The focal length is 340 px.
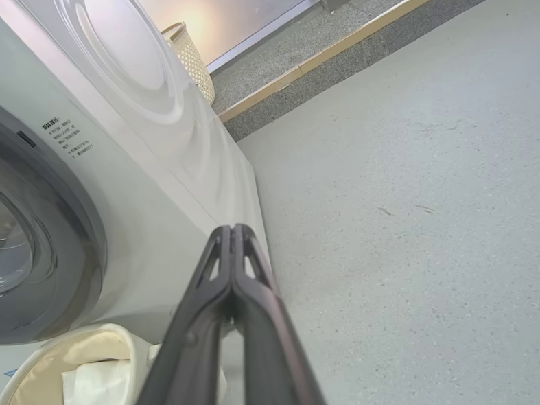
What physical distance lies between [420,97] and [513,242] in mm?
459

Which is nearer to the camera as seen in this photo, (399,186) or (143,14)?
(143,14)

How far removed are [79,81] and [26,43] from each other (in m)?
0.063

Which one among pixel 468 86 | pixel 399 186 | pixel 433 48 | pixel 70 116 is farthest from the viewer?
pixel 433 48

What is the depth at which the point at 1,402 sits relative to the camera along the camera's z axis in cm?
51.9

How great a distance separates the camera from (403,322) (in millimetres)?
542

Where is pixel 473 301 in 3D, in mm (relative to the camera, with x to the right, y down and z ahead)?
(290, 141, 521)

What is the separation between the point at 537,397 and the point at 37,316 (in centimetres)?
67.0

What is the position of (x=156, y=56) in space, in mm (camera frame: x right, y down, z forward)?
(-210, -271, 596)

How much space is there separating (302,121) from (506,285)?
2.280ft

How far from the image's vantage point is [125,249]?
0.470 m

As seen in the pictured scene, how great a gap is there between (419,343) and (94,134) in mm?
517

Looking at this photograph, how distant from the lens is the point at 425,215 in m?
0.655

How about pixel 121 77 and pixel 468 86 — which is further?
pixel 468 86

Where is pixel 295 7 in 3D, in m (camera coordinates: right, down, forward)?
(0.094, -0.733, 1.245)

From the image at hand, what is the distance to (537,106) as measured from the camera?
27.43 inches

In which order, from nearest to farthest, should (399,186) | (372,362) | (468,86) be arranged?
(372,362) → (399,186) → (468,86)

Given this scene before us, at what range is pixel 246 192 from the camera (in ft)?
2.570

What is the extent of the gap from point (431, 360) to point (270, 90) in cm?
84.9

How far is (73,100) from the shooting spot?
0.328m

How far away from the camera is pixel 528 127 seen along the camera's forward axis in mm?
677

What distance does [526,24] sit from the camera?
871mm

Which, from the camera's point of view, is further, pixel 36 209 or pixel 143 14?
pixel 143 14
